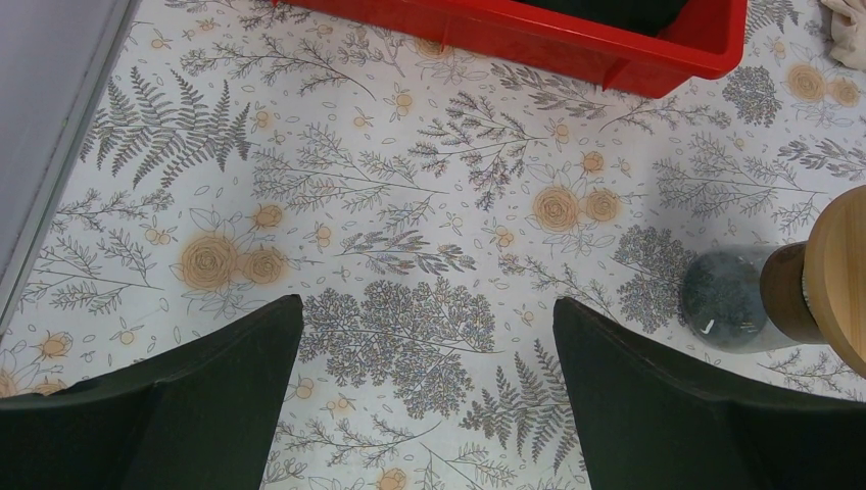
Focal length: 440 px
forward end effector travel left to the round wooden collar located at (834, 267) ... 2.3 inches
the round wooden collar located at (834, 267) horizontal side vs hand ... right
